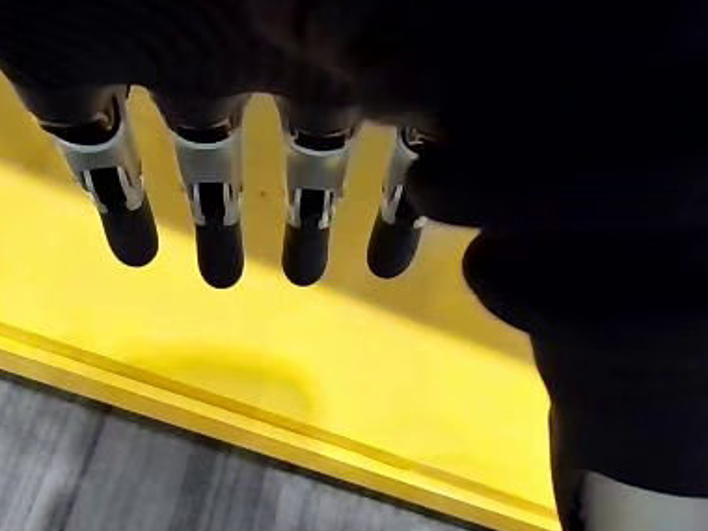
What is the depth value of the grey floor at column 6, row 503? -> ~492 mm
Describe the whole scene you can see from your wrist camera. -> A robotic hand with dark fingertips and grey finger segments reaches over a bright yellow surface with a raised edge. Part of the surface is in shadow and part is brightly lit, while a large dark shape fills the top and right of the view. Beyond the yellow edge, a grey, wood-look surface shows in the lower left.
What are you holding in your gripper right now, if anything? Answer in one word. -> Nothing
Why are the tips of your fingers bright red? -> My fingertips aren't red; they are black.
